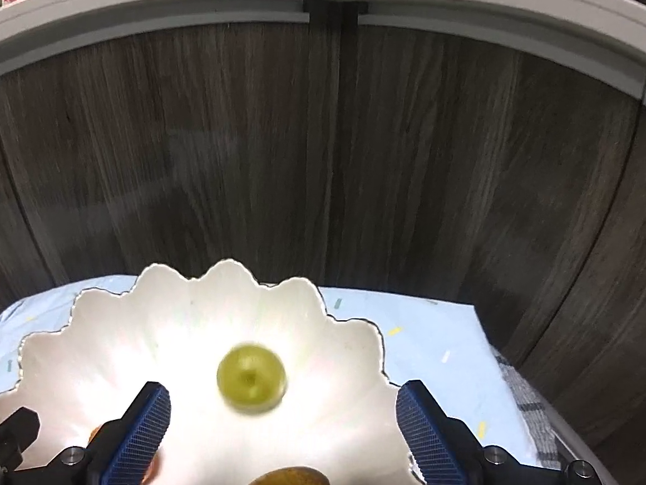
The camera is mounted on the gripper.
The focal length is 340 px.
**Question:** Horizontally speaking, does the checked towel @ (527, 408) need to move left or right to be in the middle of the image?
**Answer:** Left.

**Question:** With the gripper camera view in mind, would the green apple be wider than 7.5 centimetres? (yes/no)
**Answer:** No.

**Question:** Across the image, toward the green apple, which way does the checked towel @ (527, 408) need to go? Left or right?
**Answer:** Left.

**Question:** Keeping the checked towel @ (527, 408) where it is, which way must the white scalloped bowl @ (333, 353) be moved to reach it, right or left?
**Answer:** Right.

